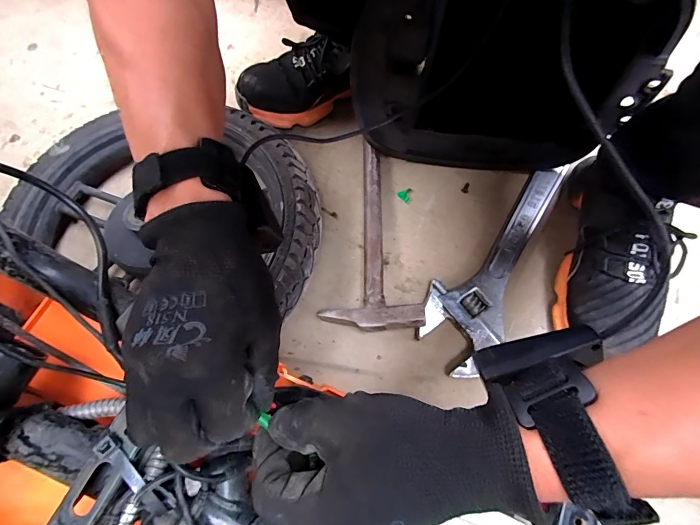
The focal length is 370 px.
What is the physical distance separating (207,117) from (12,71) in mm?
645

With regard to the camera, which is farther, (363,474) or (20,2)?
(20,2)

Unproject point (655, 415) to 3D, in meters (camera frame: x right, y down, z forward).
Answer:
(0.115, 0.058, 0.141)

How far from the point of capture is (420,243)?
482 millimetres

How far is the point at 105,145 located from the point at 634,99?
2.074ft

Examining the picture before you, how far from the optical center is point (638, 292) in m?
0.377

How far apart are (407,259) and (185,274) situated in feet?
1.044

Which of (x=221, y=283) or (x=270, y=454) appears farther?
(x=270, y=454)

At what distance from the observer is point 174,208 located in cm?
21.3

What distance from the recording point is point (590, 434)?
0.491ft

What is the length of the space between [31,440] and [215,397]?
0.161 meters

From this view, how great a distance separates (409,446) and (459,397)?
260 millimetres

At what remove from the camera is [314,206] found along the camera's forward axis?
452mm

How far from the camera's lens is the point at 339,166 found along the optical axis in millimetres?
526

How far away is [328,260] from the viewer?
0.482 metres

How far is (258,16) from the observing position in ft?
2.145

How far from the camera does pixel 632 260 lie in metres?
0.381

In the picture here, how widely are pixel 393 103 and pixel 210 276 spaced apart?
0.350 metres

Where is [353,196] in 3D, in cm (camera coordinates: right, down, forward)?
(0.4, -8.9, 50.9)

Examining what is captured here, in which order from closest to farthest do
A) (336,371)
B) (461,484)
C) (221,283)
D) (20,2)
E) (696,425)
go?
(696,425) < (461,484) < (221,283) < (336,371) < (20,2)

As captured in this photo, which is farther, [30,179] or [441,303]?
[441,303]

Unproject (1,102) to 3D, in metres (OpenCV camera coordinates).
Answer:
(-0.564, -0.258, 0.603)

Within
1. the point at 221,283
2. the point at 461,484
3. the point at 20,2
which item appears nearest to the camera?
the point at 461,484
